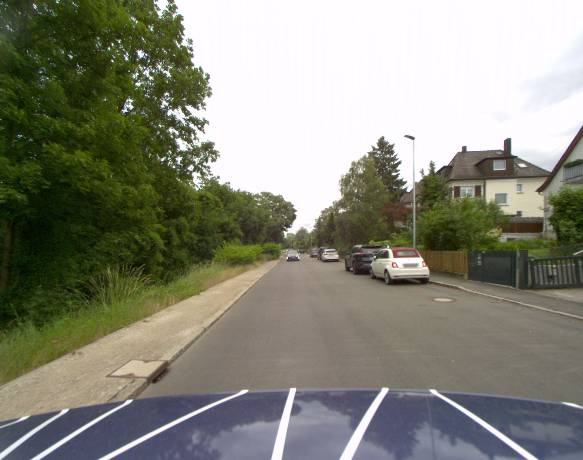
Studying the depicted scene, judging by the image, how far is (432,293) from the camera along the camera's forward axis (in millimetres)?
9302

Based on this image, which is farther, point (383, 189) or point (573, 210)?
point (383, 189)

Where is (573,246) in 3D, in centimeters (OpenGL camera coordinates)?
(1108, -69, -1059)

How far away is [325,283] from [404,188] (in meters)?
45.9

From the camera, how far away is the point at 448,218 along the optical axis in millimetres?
11684

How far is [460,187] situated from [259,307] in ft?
95.6

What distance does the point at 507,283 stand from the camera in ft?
28.8

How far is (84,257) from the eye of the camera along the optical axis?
13414 millimetres

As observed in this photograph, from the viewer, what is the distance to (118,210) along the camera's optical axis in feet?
26.8

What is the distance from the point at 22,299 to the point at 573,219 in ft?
64.0

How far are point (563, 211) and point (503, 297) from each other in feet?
20.5

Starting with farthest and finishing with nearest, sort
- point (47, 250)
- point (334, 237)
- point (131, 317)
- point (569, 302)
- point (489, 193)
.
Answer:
point (334, 237) → point (489, 193) → point (47, 250) → point (569, 302) → point (131, 317)

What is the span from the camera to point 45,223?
309 inches

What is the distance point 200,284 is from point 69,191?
4.69 m

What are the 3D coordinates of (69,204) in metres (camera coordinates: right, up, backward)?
(-6.79, 0.76, -8.51)

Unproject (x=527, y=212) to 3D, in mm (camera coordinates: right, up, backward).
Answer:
(24129, 1685, -27970)

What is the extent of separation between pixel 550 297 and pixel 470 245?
4.50 m

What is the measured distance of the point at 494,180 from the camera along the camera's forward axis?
2848 cm

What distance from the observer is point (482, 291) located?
8831mm

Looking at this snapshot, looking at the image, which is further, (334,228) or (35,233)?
(334,228)

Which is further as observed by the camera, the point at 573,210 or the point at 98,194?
the point at 573,210

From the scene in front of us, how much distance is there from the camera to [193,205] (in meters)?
23.0

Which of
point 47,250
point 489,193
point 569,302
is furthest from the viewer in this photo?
point 489,193
